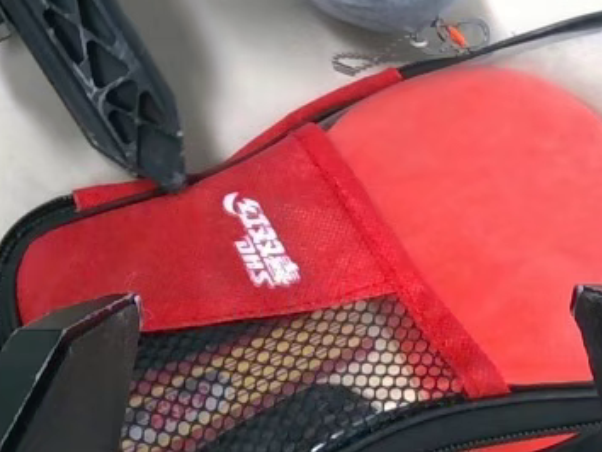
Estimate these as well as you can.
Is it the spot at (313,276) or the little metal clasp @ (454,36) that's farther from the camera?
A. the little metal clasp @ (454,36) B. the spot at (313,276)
A.
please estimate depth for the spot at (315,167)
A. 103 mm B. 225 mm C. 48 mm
B.
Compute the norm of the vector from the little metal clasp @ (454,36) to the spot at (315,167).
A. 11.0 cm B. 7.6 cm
A.
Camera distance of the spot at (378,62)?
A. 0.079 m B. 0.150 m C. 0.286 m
C.
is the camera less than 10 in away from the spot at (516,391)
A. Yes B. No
A.
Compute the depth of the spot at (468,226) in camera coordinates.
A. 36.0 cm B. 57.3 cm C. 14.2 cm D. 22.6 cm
D.
